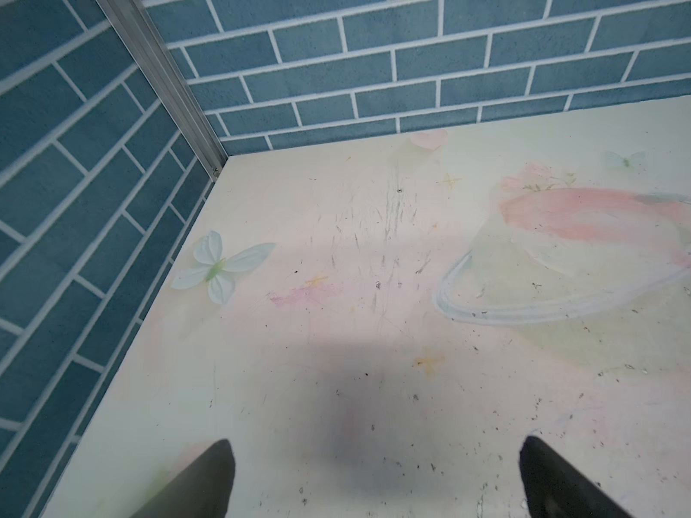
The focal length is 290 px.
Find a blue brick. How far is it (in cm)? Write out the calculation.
Location: (450, 56)
Opposite edges: (396, 65), (485, 51)
Size in the image = √((485 - 396)² + (65 - 51)²) = 90 px
Real size ≈ 11.9 cm
Depth = focal length · real size / size in the image = 290 · 11.9 / 90 = 38.3 cm
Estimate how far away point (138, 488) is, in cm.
21.5
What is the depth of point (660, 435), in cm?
18.7
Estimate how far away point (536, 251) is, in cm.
28.1
